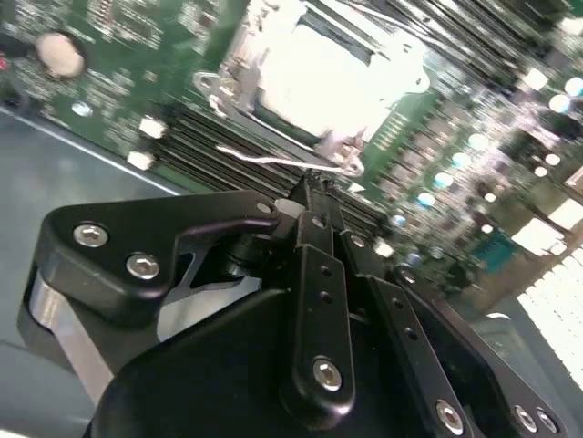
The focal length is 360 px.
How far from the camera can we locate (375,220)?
223 mm

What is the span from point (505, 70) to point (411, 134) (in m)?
0.052

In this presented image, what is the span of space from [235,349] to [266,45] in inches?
5.78

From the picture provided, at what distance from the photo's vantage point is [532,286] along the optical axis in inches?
8.06

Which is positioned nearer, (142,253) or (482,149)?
(142,253)

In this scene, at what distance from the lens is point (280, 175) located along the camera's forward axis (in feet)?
0.693

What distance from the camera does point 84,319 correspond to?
66 millimetres

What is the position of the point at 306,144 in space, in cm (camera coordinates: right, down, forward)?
(0.9, -4.0, 19.8)

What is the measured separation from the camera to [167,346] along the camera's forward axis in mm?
62

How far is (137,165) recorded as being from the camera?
191 millimetres

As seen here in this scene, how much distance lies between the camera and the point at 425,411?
0.207 feet

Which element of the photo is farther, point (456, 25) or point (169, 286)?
point (456, 25)

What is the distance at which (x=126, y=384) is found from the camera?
53 millimetres

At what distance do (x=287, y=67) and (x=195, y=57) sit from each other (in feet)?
0.154

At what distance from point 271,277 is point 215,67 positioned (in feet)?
0.401

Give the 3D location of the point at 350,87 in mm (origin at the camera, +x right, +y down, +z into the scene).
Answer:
(30, -64, 178)

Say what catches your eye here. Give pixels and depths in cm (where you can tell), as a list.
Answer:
- thin wire lever (281, 161)
- cpu cover (272, 125): 19.3 cm

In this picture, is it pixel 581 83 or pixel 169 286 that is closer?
pixel 169 286
